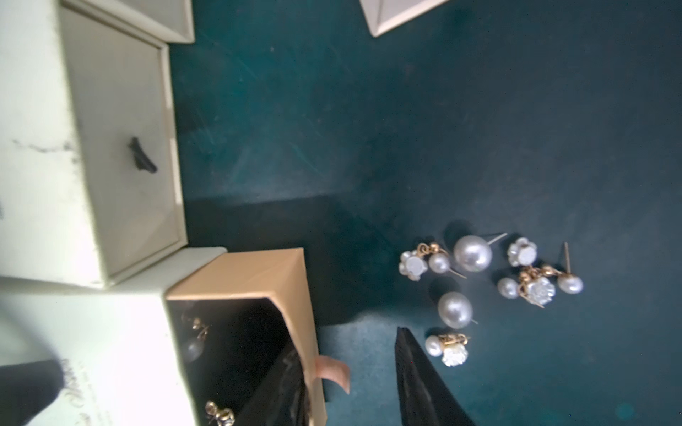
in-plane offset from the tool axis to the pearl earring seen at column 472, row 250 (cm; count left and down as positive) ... (-5, -3)
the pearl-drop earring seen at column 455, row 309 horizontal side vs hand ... right
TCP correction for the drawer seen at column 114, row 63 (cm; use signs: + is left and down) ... (7, -9)
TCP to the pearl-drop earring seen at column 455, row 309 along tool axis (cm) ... 1
